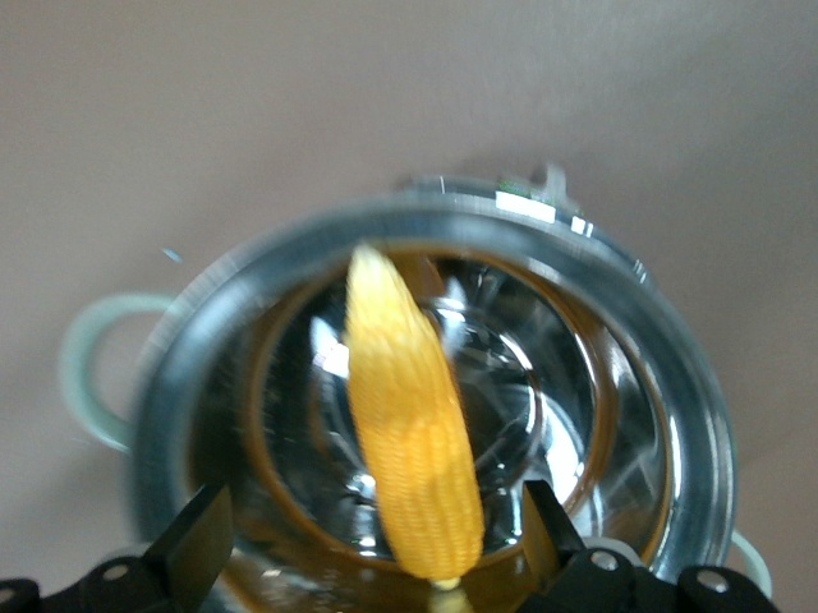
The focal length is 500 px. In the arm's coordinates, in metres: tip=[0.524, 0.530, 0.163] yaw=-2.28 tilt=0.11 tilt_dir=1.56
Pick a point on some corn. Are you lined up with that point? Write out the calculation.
Corn: pixel (409, 423)
Going straight down, the gripper lands at: (392, 439)
Gap right in the image ~ 0.007 m
Gap up in the image ~ 0.007 m
Image right, in the arm's axes = (cos(yaw), sin(yaw)) = (cos(-2.28), sin(-2.28)) = (-0.651, -0.759)
Image up, in the arm's axes = (-sin(yaw), cos(yaw)) = (0.759, -0.651)
Move = gap right * image right + gap up * image up = 0.007 * (-0.651, -0.759) + 0.007 * (0.759, -0.651) = (0.001, -0.010) m
Target = tip + move = (0.524, 0.530) + (0.001, -0.010) = (0.525, 0.520) m
Length of the move = sqrt(0.001**2 + (-0.010)**2) = 0.010 m
Lined up (within 0.02 m)? 0.010 < 0.02, so yes
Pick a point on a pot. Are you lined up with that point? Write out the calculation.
Pot: pixel (671, 385)
Going straight down, the gripper lands at: (392, 439)
Gap right in the image ~ 0.108 m
Gap up in the image ~ 0.023 m
Image right, in the arm's axes = (cos(yaw), sin(yaw)) = (cos(-2.28), sin(-2.28)) = (-0.651, -0.759)
Image up, in the arm's axes = (-sin(yaw), cos(yaw)) = (0.759, -0.651)
Move = gap right * image right + gap up * image up = 0.108 * (-0.651, -0.759) + 0.023 * (0.759, -0.651) = (-0.053, -0.097) m
Target = tip + move = (0.524, 0.530) + (-0.053, -0.097) = (0.471, 0.433) m
Length of the move = sqrt((-0.053)**2 + (-0.097)**2) = 0.111 m
Lined up (within 0.02 m)? 0.111 >= 0.02, so no
